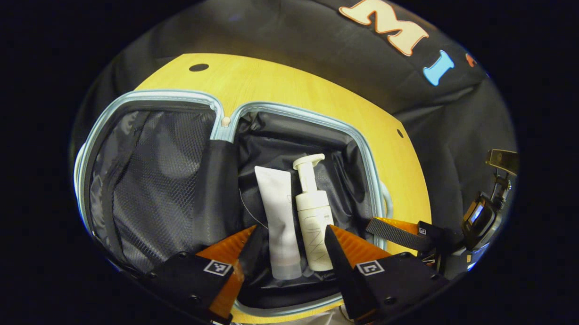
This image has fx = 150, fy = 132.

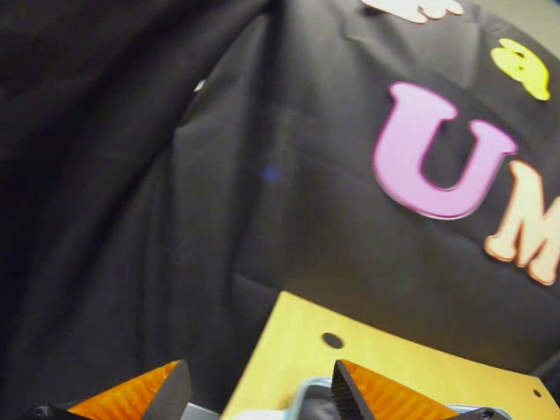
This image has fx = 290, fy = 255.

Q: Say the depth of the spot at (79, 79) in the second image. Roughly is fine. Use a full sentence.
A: The spot at (79, 79) in the second image sits 13 inches from the camera.
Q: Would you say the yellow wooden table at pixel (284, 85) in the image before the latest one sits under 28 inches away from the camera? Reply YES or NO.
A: YES
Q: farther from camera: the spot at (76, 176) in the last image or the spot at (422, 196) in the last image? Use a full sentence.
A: Of the spot at (76, 176) in the last image and the spot at (422, 196) in the last image, the one with the larger depth is the spot at (422, 196) in the last image.
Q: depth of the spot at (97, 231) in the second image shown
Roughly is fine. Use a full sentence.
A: From the lens, the spot at (97, 231) in the second image shown is about 20 inches away.
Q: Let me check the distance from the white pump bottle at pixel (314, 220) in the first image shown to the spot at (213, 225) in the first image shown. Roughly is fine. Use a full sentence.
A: distance from the white pump bottle at pixel (314, 220) in the first image shown to the spot at (213, 225) in the first image shown is roughly 4 inches
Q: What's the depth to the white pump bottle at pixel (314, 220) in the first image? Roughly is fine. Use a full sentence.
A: The estimated depth of the white pump bottle at pixel (314, 220) in the first image from the camera is 7 inches.
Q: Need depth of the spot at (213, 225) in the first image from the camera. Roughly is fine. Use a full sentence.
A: The spot at (213, 225) in the first image sits 4 inches from the camera.
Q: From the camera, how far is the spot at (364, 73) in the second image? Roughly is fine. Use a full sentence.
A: The photo places the spot at (364, 73) in the second image at a depth of 22 inches.
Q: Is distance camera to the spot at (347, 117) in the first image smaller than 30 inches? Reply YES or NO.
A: YES
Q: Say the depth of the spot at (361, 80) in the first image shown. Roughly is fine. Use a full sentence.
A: The photo places the spot at (361, 80) in the first image shown at a depth of 18 inches.
